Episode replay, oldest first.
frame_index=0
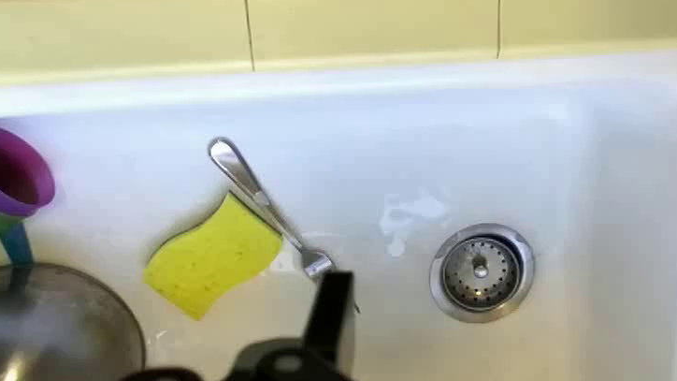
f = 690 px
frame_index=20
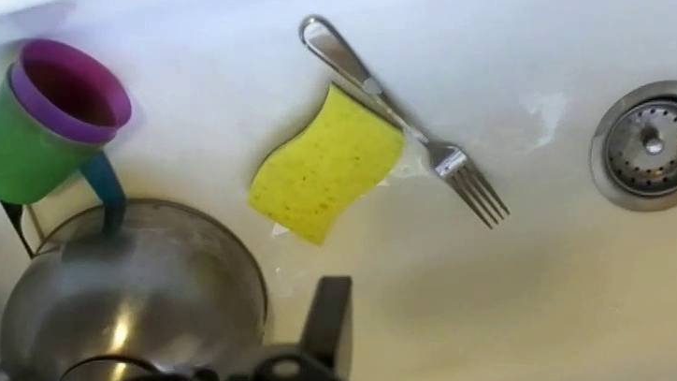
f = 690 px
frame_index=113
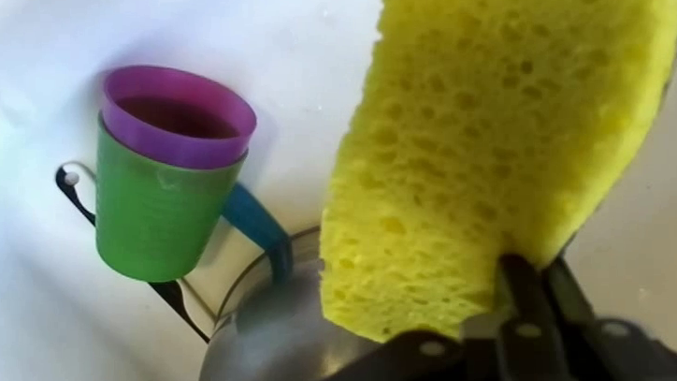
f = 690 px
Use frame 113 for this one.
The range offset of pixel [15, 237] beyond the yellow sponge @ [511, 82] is 274 mm.
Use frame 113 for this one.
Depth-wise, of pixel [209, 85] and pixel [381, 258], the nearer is pixel [381, 258].
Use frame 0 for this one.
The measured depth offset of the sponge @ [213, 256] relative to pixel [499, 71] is 163 mm.
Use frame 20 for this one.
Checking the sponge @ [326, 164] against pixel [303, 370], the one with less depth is pixel [303, 370].
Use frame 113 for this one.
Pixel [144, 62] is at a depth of 400 mm.
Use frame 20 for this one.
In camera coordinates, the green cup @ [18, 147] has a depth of 479 mm.
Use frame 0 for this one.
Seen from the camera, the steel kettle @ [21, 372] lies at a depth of 575 mm.
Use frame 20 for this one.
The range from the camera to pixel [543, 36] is 506 mm.
